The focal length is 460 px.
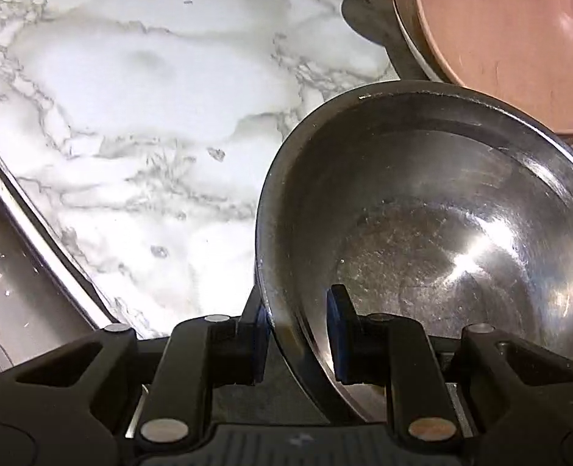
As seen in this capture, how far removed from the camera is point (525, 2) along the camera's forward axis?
0.30 metres

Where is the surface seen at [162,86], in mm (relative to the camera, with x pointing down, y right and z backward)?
(-85, -74, -253)

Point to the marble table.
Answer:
[134, 74]

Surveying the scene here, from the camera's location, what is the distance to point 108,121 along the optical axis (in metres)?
0.24

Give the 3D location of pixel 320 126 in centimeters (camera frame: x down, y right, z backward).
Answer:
(-4.2, 1.4, -17.7)

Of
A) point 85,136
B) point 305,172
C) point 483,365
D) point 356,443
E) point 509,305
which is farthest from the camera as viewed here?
point 85,136

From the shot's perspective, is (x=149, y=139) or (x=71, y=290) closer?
(x=71, y=290)

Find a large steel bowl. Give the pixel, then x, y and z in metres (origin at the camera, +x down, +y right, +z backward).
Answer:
(445, 244), at (0.007, 0.074, -0.206)

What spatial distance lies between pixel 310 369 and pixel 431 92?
137 millimetres

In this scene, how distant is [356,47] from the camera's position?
0.975 feet

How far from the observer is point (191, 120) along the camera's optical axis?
0.809ft

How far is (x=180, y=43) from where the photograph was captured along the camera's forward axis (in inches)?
10.61

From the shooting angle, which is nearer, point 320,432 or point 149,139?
point 320,432

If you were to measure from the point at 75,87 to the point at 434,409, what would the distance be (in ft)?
0.84

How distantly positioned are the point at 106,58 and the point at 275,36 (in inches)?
4.49

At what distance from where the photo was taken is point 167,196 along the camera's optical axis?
0.23 m

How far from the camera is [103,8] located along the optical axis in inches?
10.72

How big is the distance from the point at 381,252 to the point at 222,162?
0.10 metres

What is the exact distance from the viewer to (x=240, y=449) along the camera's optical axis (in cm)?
5.9
